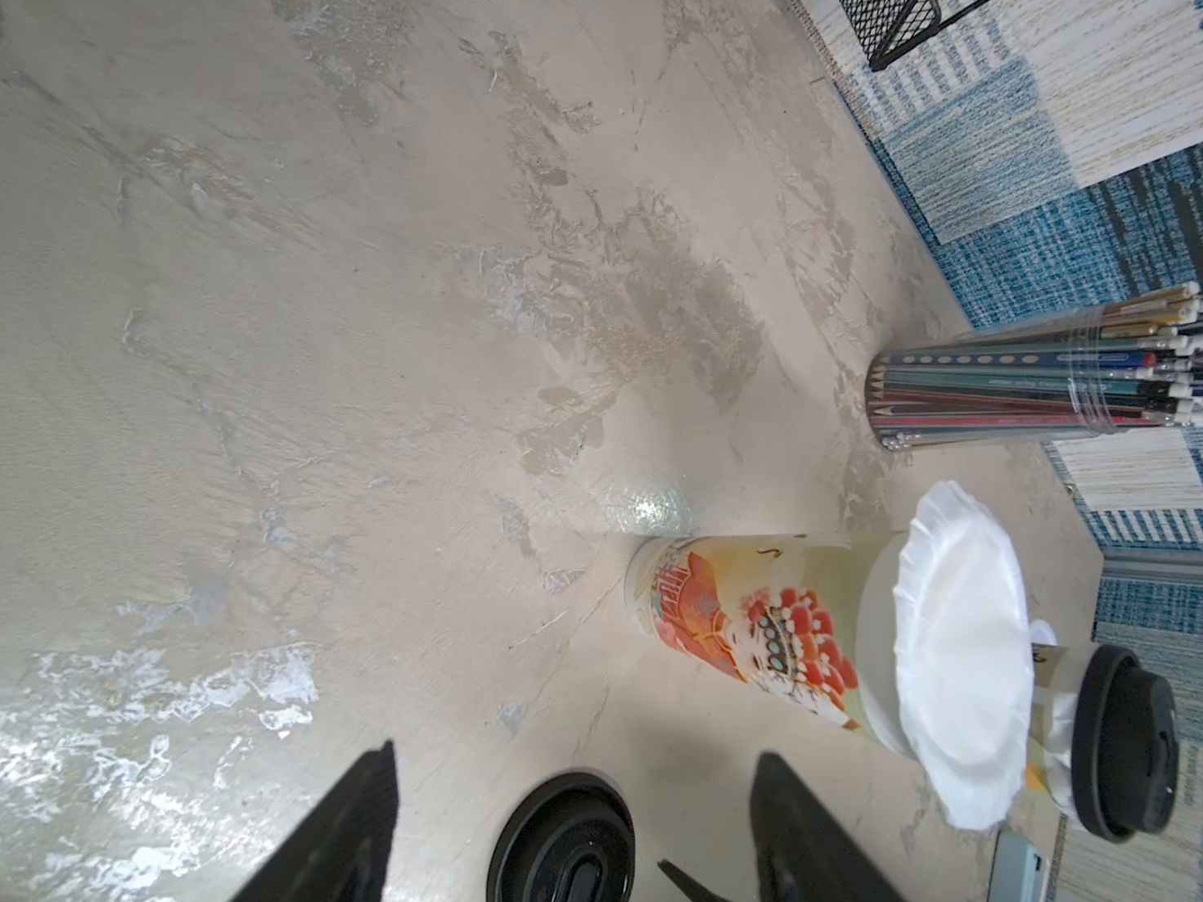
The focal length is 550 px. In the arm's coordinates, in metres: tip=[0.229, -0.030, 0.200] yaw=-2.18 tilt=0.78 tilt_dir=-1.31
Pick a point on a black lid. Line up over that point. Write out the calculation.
Black lid: pixel (560, 874)
Where the gripper would land: (354, 629)
Gap right in the picture: about 0.098 m
Gap up in the picture: about -0.118 m
Picture right, in the arm's axes = (cos(yaw), sin(yaw)) = (cos(-2.18), sin(-2.18)) = (-0.572, -0.820)
Picture up, in the arm's axes = (-sin(yaw), cos(yaw)) = (0.820, -0.572)
Move = gap right * picture right + gap up * picture up = 0.098 * (-0.572, -0.820) + (-0.118) * (0.820, -0.572) = (-0.153, -0.013) m
Target = tip + move = (0.229, -0.030) + (-0.153, -0.013) = (0.076, -0.043) m
Length of the move = sqrt((-0.153)^2 + (-0.013)^2) = 0.154 m
Already lined up (within 0.02 m)? 0.154 >= 0.02, so no
